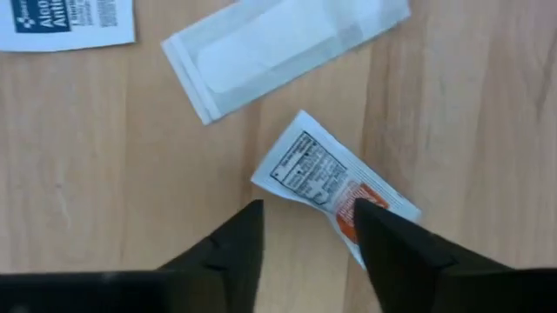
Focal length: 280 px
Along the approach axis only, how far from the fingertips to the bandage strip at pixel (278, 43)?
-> 1.6 centimetres.
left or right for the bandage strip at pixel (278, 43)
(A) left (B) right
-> A
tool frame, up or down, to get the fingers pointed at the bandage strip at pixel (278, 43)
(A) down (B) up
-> B
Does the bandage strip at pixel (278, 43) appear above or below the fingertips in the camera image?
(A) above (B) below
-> A
